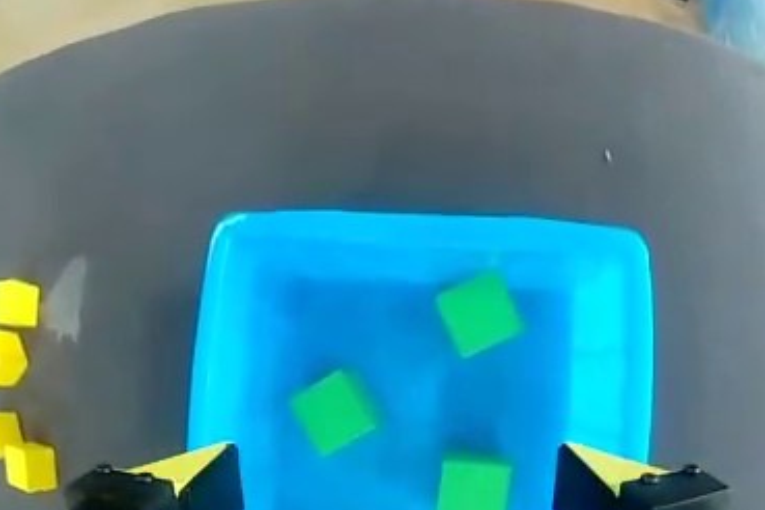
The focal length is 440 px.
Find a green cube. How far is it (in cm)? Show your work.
Position in the image: (479, 316)
Edges: (446, 328), (511, 300)
Apparent span = sqrt((511 - 446)^2 + (328 - 300)^2) = 71 px
Physical span: about 3.0 cm
Depth = focal length * physical span / apparent span = 440 * 3.0 / 71 = 18.6 cm
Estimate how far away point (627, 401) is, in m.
0.147
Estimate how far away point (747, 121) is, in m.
0.229
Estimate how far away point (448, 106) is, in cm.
24.1
